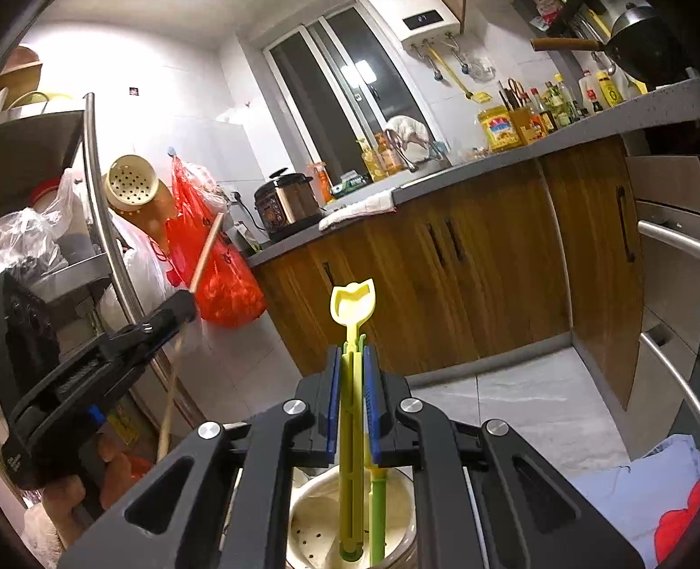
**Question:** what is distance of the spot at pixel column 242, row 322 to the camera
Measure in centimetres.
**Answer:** 90.2 cm

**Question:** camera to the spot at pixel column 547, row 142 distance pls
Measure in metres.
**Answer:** 0.492 m

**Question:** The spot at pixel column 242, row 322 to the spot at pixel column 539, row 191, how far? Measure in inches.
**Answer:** 43.2 in

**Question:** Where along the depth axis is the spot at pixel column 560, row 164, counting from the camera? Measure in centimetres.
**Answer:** 51.5 cm

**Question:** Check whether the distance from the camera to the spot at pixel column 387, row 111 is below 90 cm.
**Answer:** no

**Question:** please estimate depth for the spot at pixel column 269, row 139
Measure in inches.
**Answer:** 52.8 in

